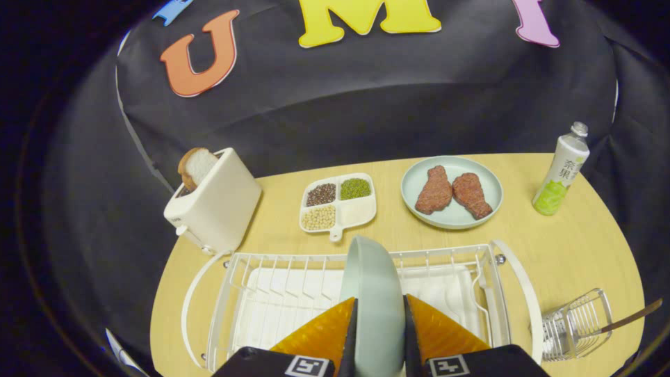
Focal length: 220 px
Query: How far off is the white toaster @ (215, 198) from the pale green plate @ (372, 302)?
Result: 40.0 centimeters or so.
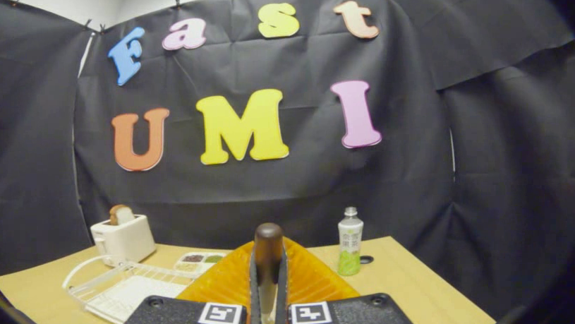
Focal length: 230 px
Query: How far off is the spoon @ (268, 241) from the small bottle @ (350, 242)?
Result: 47.0 centimeters or so.
